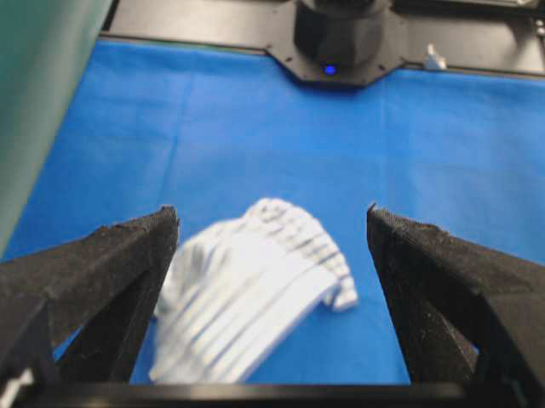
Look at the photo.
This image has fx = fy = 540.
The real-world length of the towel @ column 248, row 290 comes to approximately 21.8 centimeters.
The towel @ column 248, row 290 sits 55.4 centimeters from the camera.
